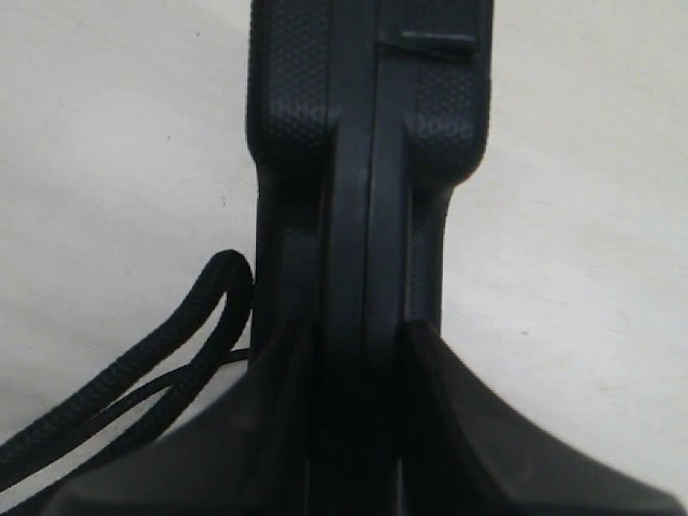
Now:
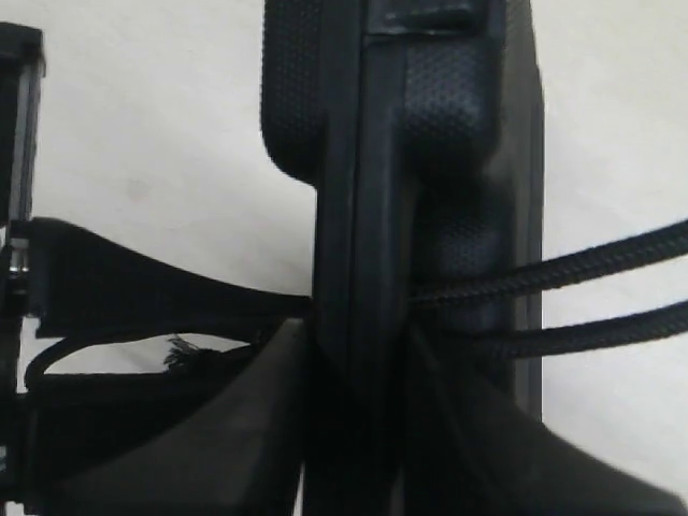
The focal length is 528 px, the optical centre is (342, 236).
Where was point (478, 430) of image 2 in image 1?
on the gripper
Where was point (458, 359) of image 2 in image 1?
on the gripper
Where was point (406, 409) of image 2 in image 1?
on the gripper
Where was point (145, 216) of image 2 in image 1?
out of view
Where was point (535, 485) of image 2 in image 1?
on the gripper
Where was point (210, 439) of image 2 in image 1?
on the gripper
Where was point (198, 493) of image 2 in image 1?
on the gripper
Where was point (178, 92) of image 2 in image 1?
out of view
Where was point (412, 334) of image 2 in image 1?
on the gripper
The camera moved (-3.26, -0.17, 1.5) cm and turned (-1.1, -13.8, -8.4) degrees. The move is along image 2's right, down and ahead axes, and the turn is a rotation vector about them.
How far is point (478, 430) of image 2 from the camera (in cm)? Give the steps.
Match in image 1: it moves with the camera, so can't triangulate
Depth: about 7.3 cm
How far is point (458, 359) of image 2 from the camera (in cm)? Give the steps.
Match in image 1: it moves with the camera, so can't triangulate
Depth: about 9.7 cm
